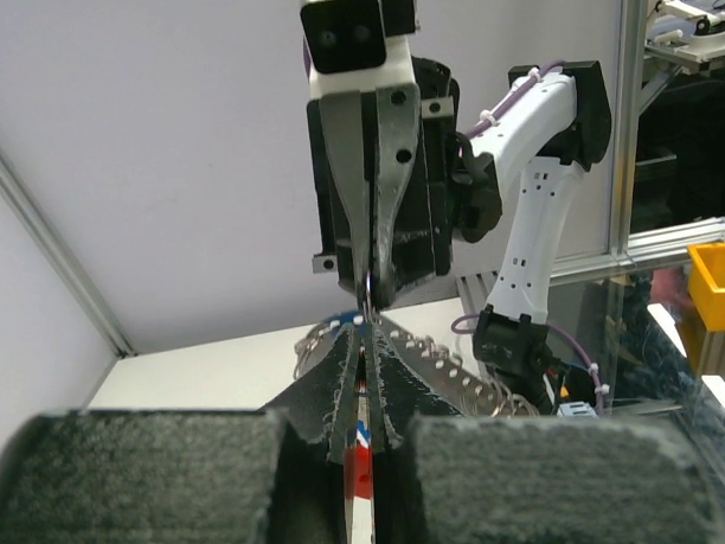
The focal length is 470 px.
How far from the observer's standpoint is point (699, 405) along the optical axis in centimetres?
55.9

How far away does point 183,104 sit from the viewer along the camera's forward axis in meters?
0.716

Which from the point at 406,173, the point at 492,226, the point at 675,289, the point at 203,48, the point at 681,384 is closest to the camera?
the point at 406,173

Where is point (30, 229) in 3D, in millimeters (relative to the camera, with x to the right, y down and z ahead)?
(-602, -77, 836)

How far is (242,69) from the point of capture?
2.238ft

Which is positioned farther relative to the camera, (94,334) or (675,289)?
(94,334)

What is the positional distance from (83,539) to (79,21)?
0.828 metres

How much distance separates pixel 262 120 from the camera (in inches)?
28.48

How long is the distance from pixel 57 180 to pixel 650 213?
7.440 feet

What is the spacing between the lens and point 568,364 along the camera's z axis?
2.178 ft

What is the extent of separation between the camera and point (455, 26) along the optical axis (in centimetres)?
65.5

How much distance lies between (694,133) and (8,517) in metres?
2.535

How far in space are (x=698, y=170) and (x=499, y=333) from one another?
200.3 cm

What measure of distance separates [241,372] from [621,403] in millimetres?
595

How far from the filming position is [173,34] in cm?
66.2

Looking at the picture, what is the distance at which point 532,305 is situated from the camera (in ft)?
1.752

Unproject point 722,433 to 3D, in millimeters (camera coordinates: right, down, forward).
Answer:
(413, 185, 523)

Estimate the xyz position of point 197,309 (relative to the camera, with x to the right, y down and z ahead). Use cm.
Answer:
(-33.6, 7.7, 94.4)

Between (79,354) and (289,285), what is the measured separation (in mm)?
430

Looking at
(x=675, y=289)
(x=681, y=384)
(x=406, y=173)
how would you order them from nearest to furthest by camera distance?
1. (x=406, y=173)
2. (x=681, y=384)
3. (x=675, y=289)

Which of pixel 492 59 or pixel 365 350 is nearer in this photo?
pixel 365 350

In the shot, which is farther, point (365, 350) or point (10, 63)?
point (10, 63)

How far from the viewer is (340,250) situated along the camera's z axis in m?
0.248
